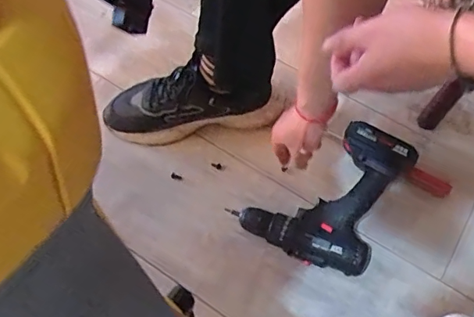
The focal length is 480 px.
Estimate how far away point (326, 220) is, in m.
0.649
